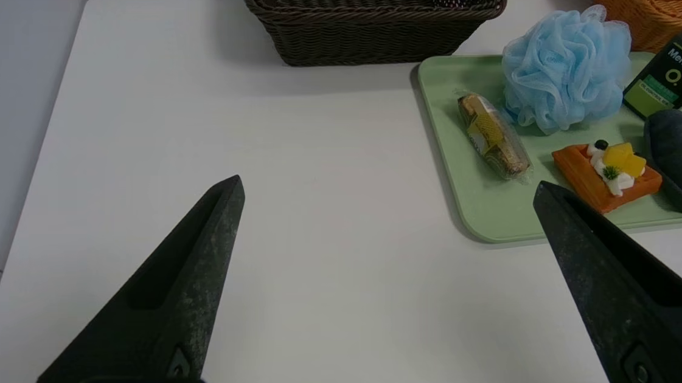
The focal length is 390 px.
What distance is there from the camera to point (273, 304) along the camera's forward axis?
0.35m

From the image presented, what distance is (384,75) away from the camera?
1.679 ft

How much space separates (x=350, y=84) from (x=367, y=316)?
0.29 meters

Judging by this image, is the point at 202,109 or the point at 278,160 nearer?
the point at 278,160

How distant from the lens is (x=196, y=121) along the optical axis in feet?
1.50

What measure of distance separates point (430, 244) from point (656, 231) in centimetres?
25.5

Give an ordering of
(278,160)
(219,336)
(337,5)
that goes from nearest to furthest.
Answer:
(219,336), (278,160), (337,5)

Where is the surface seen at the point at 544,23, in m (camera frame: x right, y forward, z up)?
(0.224, 0.422, 0.185)

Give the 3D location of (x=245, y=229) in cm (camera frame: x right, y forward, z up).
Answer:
(-9.3, 38.7, -3.7)

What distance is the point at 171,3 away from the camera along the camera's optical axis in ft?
1.85

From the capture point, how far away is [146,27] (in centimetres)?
53.5

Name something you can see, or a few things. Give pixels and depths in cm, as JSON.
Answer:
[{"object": "wrapped bar", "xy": [494, 135], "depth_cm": 42.2}, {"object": "green tray", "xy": [505, 227], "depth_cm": 39.9}, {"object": "dark brown wicker basket", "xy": [365, 36], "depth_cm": 46.0}, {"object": "white counter", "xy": [359, 309], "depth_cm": 35.0}, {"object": "orange wicker basket", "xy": [657, 17], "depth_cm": 47.6}]

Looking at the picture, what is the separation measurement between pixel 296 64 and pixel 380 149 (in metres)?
0.16

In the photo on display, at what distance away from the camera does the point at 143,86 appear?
48.0 centimetres

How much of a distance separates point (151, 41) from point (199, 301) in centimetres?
53.2

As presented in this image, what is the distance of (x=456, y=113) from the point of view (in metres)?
0.48

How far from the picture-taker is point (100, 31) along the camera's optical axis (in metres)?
0.53

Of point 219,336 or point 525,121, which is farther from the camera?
point 525,121
